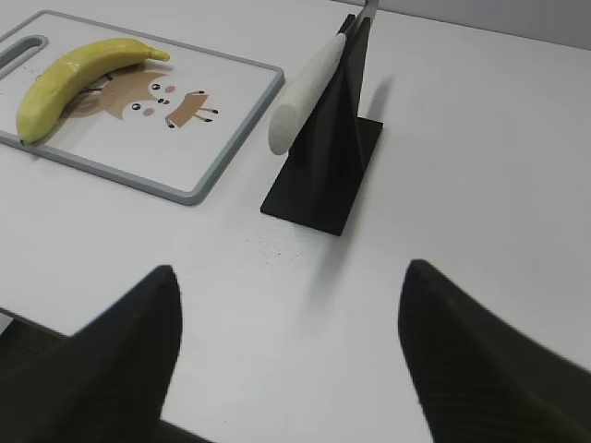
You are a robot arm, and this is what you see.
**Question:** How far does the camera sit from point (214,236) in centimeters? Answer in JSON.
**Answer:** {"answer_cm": 40.1}

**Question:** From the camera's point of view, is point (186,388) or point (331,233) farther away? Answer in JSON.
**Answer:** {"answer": "point (331,233)"}

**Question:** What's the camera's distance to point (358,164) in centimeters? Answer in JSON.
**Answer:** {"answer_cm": 43.6}

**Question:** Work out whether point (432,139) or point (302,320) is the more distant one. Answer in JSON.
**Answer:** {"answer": "point (432,139)"}

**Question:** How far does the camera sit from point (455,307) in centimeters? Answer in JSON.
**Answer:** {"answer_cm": 9.3}

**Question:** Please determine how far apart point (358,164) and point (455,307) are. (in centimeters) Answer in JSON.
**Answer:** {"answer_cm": 34.9}

